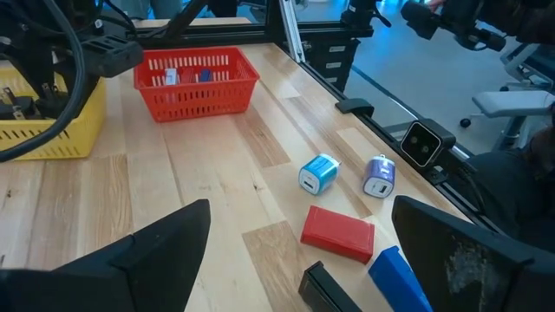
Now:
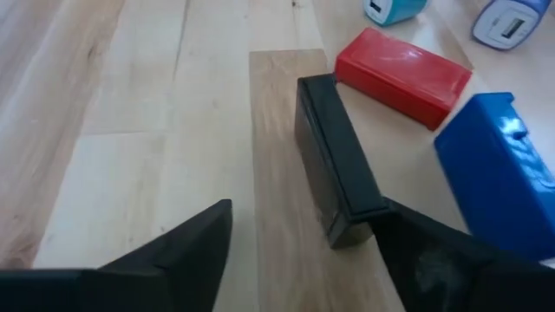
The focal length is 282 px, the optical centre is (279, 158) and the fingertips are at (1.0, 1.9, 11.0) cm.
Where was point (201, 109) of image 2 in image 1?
[227, 289]
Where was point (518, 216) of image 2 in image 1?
out of view
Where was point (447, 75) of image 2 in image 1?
[364, 232]
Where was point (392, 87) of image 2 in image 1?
[338, 245]
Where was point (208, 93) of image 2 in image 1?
[226, 274]
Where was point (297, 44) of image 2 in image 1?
[269, 220]
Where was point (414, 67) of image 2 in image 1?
[346, 230]
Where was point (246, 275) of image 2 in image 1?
out of view
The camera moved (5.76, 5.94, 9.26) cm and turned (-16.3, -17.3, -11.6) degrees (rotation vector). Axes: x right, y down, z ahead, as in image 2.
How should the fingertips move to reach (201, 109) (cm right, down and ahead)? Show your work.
Match in image 1: (227, 289)
Lens distortion: small
With the camera's turn undone = (227, 289) rotated by (16.3, 17.3, 11.6) degrees = (298, 196)
Parallax in x = 298 - 201 = 97 px
Pixels from centre = 298 - 279 = 19 px
Depth = (focal length * move right - pixels from centre * move ahead) / parallax = (282 * 5.76 - 19 * 9.26) / 97 = (1624.32 - 175.94) / 97 = 1448.38 / 97 = 14.9 cm
Right of the camera = (x - centre x) * depth / focal length = (201 - 279) * 14.9 / 282 = -4.1 cm
Down from the camera = (y - centre y) * depth / focal length = (109 - 158) * 14.9 / 282 = -2.6 cm
From the fingertips = (right, down, depth) - fingertips = (-4.1, -2.6, 14.9) - (1.0, 1.9, 11.0) = (-5.1, -4.5, 3.9) cm
Is that point where the fingertips would close? no
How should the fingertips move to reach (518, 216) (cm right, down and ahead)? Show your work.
Match in image 1: out of view, so can't triangulate
Depth ≈ 9.3 cm
Right of the camera = (x - centre x) * depth / focal length = (518 - 279) * 9.3 / 282 = 7.9 cm
Down from the camera = (y - centre y) * depth / focal length = (216 - 158) * 9.3 / 282 = 1.9 cm
From the fingertips = (right, down, depth) - fingertips = (7.9, 1.9, 9.3) - (1.0, 1.9, 11.0) = (6.9, 0.0, -1.7) cm
Is that point where the fingertips would close? no
